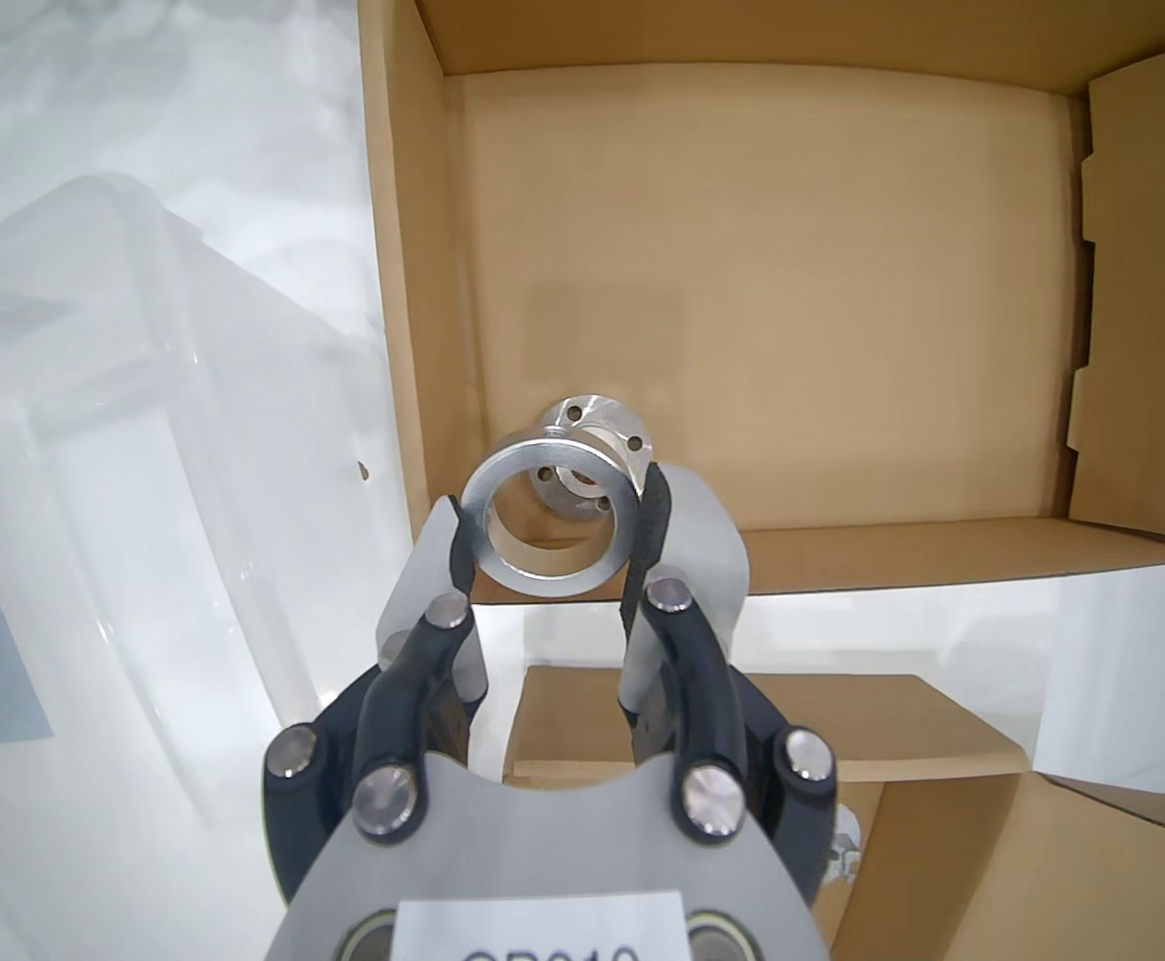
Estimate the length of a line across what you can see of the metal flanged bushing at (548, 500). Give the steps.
Physical size ≈ 4.7 cm
Edges: (530, 431), (574, 594)
Size in pixels = sqrt((574 - 530)^2 + (594 - 431)^2) = 169 px
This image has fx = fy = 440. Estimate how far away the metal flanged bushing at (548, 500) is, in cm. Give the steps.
Distance = focal length * physical size / size in pixels = 440 * 4.7 / 169 = 12.2 cm
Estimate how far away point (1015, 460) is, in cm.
19.7
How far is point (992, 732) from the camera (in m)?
0.167
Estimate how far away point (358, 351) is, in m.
0.206
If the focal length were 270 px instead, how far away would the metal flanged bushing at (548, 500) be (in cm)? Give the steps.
Distance = focal length * physical size / size in pixels = 270 * 4.7 / 169 = 7.5 cm
